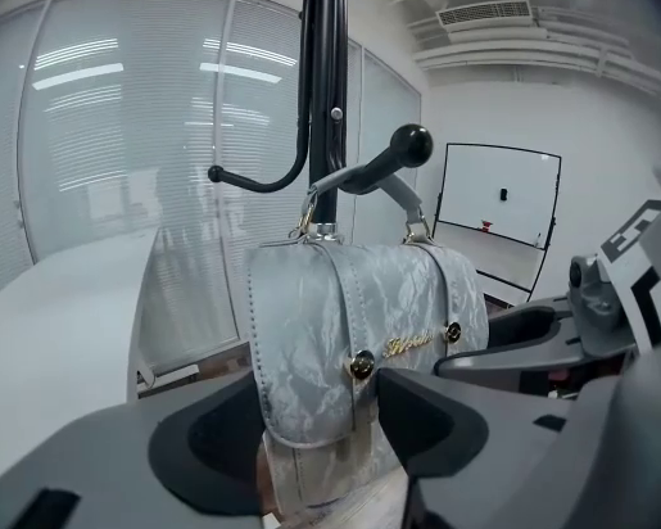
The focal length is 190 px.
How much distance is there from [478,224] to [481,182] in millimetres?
392

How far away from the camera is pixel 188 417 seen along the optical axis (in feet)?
0.122

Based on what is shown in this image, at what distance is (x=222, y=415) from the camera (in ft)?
0.156

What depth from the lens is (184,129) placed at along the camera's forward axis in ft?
2.216

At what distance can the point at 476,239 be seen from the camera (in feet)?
5.503

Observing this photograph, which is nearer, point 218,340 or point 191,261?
point 191,261

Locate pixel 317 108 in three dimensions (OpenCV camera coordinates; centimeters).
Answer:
(-1.1, -15.1, 16.0)

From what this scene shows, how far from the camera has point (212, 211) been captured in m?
0.903

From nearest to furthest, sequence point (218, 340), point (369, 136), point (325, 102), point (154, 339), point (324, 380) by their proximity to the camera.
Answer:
1. point (324, 380)
2. point (325, 102)
3. point (154, 339)
4. point (218, 340)
5. point (369, 136)

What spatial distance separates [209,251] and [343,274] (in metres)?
1.089

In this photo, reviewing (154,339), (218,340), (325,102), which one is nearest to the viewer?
(325,102)

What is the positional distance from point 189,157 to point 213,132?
0.173 m

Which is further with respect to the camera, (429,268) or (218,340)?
(218,340)

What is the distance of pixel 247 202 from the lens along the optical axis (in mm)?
1012

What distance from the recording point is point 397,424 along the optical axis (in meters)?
0.064

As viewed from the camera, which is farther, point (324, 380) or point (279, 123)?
point (279, 123)

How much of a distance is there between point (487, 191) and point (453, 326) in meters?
2.074

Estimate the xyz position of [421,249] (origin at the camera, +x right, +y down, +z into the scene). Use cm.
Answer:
(6.0, -1.0, 12.2)

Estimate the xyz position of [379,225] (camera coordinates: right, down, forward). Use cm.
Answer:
(47.5, -38.5, 185.3)

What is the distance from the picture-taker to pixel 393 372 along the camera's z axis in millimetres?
77

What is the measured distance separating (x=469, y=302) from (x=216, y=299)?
123.5cm

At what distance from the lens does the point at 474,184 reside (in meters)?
1.562

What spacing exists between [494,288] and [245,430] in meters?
2.257
